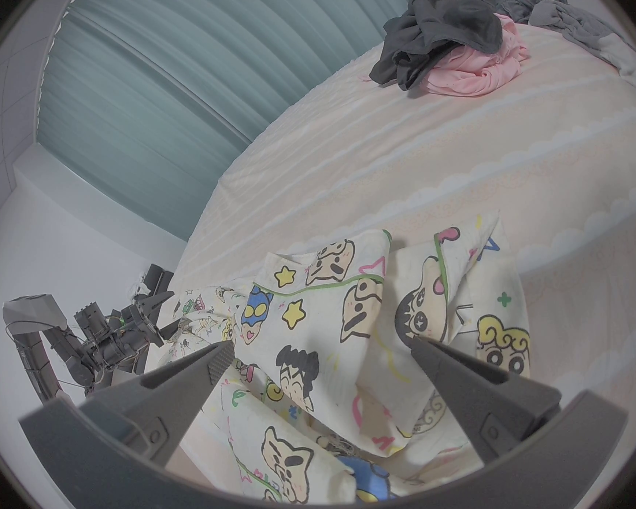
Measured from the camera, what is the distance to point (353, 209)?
194mm

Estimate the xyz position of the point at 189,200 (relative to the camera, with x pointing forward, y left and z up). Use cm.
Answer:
(166.2, 131.6, 54.0)

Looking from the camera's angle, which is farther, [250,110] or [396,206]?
[250,110]

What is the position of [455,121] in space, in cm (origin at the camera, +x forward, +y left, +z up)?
(14.8, -14.9, 14.3)

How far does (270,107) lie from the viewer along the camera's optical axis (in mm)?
1092

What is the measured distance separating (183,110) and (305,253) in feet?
5.36

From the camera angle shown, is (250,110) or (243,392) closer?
(243,392)

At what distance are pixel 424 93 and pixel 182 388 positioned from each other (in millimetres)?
385

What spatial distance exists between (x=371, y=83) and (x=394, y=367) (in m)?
0.54

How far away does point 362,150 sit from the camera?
0.23 metres

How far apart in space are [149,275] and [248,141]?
1780mm

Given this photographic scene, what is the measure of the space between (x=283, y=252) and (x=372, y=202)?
0.12 metres

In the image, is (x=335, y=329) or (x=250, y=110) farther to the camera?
(x=250, y=110)

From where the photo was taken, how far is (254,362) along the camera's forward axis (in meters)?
0.15

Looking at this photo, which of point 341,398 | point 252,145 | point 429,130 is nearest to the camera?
point 341,398

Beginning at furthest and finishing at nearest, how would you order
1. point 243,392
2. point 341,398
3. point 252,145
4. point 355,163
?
point 252,145 → point 355,163 → point 243,392 → point 341,398

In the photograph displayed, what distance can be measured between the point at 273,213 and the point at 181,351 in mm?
317

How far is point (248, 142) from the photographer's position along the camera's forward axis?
1281 millimetres

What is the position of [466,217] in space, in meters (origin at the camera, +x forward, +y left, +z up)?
(0.112, -0.106, 0.025)

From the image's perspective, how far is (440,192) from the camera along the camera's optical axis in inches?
5.28

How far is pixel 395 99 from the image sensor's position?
24.3 centimetres

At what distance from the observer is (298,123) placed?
0.56m

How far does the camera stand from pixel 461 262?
0.08 m
